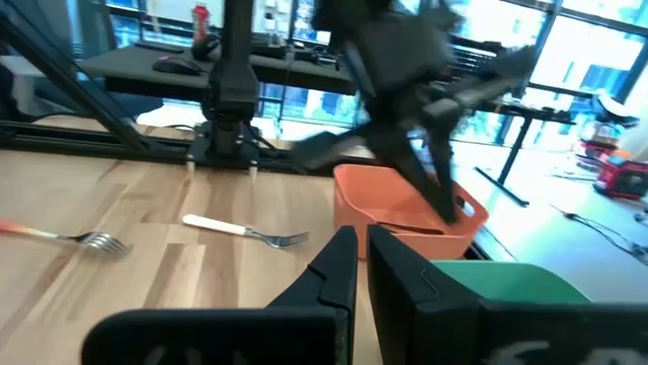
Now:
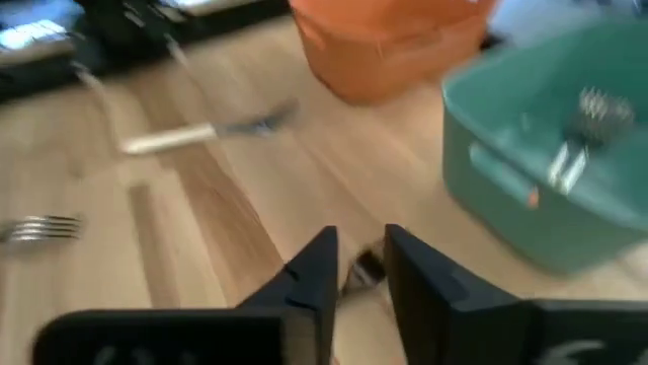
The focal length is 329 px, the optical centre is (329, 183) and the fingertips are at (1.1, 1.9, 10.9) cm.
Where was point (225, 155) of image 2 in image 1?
[242, 249]
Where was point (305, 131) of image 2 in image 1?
[303, 258]
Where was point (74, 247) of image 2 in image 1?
[114, 265]
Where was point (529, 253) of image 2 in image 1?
out of view
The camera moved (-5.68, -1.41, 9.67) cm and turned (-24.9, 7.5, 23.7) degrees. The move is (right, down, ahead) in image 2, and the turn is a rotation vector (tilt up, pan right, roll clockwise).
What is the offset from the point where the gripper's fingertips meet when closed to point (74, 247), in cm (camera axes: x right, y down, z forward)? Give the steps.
Match in image 1: (114, 265)
Lens distortion: small
Corrected for the turn = (114, 265) rotated by (24.9, -7.5, -23.7) degrees = (91, 215)
Disparity in y = 215 - 247 = -32 px
Pixels from centre = 215 - 183 = 32 px
Depth = (focal length * move down - pixels from centre * move ahead) / disparity = (329 * (-1.41) - 32 * 9.67) / (-32) = (-463.89 - 309.44) / (-32) = -773.33 / (-32) = 24.2 cm
Right of the camera ≈ -19.1 cm
Down from the camera ≈ 4.8 cm
Offset = (right, down, depth) - fingertips = (-19.1, 4.8, 24.2) - (1.1, 1.9, 10.9) = (-20.2, 2.9, 13.3) cm
Would the fingertips close on that exact spot? no
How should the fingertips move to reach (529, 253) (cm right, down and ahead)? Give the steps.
Match in image 1: out of view, so can't triangulate
Depth by eye ≈ 20.6 cm
Right of the camera = (x - centre x) * depth / focal length = (529 - 329) * 20.6 / 329 = 12.5 cm
Down from the camera = (y - centre y) * depth / focal length = (253 - 183) * 20.6 / 329 = 4.4 cm
Offset = (right, down, depth) - fingertips = (12.5, 4.4, 20.6) - (1.1, 1.9, 10.9) = (11.4, 2.5, 9.7) cm
Would the fingertips close on that exact spot? no
